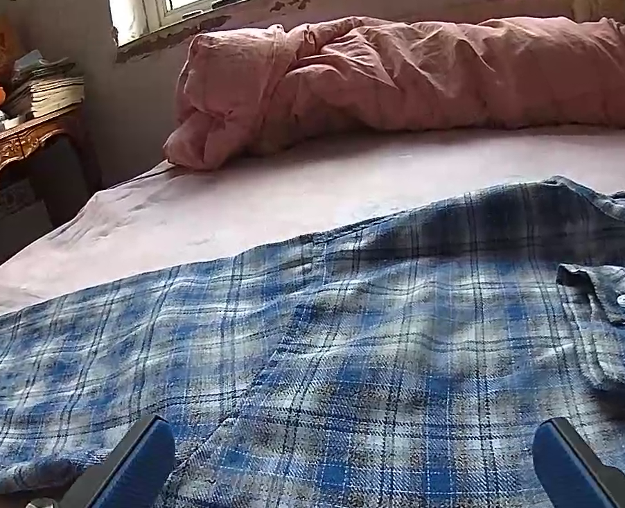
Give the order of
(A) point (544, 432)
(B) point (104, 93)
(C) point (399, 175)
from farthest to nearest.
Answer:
(B) point (104, 93) → (C) point (399, 175) → (A) point (544, 432)

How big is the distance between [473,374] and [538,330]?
0.156 ft

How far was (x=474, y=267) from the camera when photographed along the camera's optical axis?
0.255m

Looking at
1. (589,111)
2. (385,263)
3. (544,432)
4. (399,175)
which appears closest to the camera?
(544,432)

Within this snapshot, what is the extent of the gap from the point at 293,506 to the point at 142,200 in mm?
558

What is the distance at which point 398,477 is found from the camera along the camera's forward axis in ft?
0.455

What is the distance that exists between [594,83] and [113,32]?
1187 mm

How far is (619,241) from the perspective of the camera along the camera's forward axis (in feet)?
0.770

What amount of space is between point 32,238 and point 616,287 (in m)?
1.387

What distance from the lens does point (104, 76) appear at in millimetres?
1077

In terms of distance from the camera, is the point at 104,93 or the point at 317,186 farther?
the point at 104,93

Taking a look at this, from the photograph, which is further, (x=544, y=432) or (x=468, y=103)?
(x=468, y=103)

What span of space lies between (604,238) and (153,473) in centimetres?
28.9

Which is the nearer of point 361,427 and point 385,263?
point 361,427

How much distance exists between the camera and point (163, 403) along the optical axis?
0.185 metres

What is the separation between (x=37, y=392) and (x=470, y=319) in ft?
0.894

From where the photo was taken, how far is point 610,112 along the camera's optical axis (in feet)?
1.833

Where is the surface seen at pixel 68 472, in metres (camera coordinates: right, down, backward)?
(-0.101, 0.084, -0.134)

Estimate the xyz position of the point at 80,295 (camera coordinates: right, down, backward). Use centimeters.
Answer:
(-19.0, 2.9, -30.9)

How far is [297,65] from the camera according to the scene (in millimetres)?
646

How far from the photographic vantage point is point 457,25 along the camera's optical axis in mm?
640

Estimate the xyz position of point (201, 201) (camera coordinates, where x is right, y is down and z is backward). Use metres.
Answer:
(-0.141, -0.068, -0.527)

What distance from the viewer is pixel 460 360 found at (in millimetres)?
188
